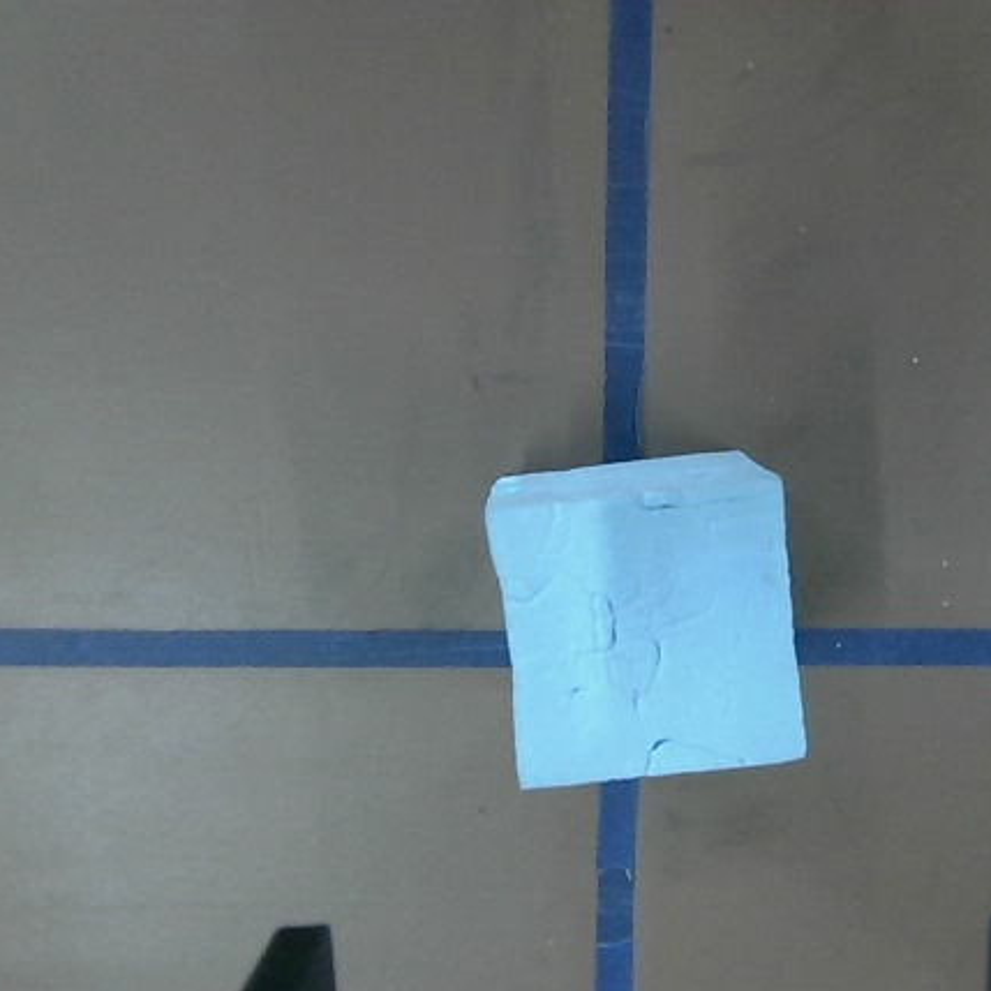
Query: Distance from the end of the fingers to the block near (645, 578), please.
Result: Close to 74 mm.
